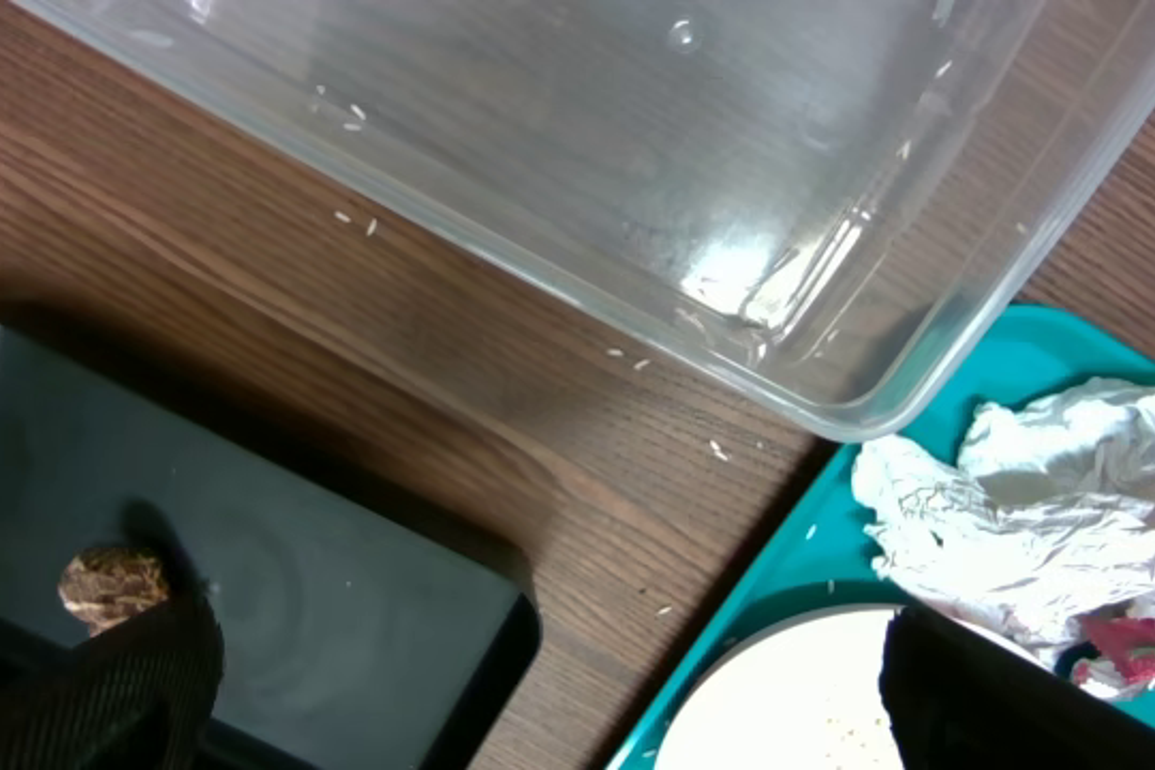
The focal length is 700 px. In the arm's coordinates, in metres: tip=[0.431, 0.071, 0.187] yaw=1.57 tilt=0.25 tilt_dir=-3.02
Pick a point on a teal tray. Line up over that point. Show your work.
Teal tray: at (1044, 351)
Where the gripper would land: (565, 371)
Gap right in the image ≈ 0.184 m
Gap up in the image ≈ 0.013 m
Image right, in the arm's axes = (cos(yaw), sin(yaw)) = (cos(1.57), sin(1.57)) = (0.001, 1.000)
Image up, in the arm's axes = (-sin(yaw), cos(yaw)) = (-1.000, 0.001)
Move = gap right × image right + gap up × image up = 0.184 × (0.001, 1.000) + 0.013 × (-1.000, 0.001) = (-0.013, 0.184) m
Goal = tip + move = (0.431, 0.071) + (-0.013, 0.184) = (0.418, 0.255) m
Length of the move = √((-0.013)² + 0.184²) = 0.184 m
Lined up to begin with (within 0.02 m)? 0.184 ≥ 0.02, so no
